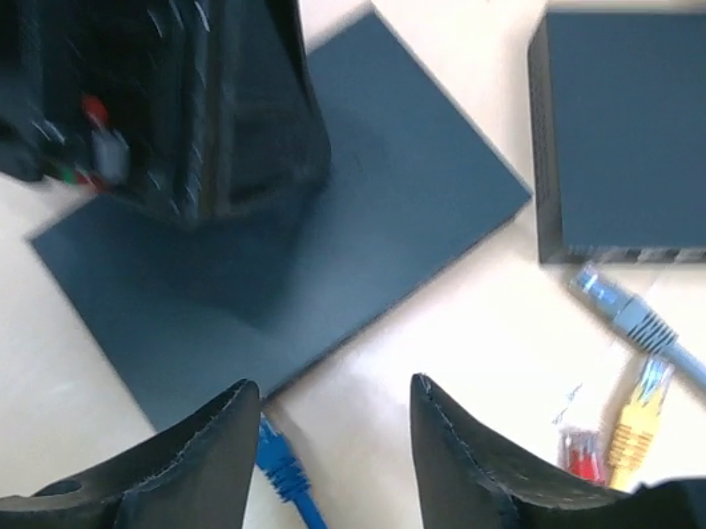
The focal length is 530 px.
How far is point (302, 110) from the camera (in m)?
0.164
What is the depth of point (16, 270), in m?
0.214
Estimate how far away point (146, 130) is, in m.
0.112
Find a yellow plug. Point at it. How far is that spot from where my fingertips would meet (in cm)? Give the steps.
Where the fingertips would meet: pixel (333, 390), depth ≈ 14.9 cm
Yellow plug: pixel (637, 425), depth ≈ 19.3 cm
Ahead = object depth - fingertip depth = 19.3 - 14.9 = 4.4 cm
Right of the fingertips ≈ 11.1 cm
Down from the fingertips ≈ 1.9 cm
Straight-line distance = √(ahead² + right² + down²) = √(4.4² + 11.1² + 1.9²) = 12.1 cm
